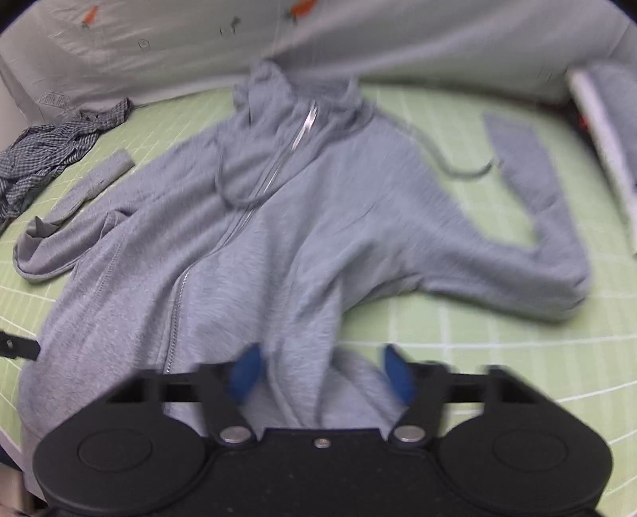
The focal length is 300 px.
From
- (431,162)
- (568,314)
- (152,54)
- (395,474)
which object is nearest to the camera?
(395,474)

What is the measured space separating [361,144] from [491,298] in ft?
0.69

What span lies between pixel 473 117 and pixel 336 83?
0.761 feet

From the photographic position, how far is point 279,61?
0.42 meters

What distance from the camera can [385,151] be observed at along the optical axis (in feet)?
0.95

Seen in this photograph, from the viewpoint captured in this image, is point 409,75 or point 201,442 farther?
point 409,75

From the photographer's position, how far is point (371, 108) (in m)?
0.35

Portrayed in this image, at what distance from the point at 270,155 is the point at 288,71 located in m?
0.27

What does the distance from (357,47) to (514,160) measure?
30.7cm

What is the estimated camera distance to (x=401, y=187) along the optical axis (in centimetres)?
25.7

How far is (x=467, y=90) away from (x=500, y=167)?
0.27 metres

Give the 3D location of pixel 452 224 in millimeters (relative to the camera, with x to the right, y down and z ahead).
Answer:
(108, -43, 229)

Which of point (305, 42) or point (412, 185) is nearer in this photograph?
point (412, 185)

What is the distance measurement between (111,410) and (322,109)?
399 mm

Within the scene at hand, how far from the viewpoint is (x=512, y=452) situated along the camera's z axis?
0.140 ft

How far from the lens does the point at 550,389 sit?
170 mm

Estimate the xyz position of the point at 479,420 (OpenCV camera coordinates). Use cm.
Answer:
(3.6, 3.3, 5.5)

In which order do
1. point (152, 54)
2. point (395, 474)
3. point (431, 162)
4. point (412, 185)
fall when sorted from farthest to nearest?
point (152, 54)
point (431, 162)
point (412, 185)
point (395, 474)

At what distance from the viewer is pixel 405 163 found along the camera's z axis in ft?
0.90

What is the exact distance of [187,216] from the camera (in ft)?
0.84

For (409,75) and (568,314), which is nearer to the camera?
(568,314)

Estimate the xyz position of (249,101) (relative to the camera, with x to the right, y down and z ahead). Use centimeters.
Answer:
(-11.1, -26.1, 37.7)

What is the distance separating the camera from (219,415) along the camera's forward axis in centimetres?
6.2
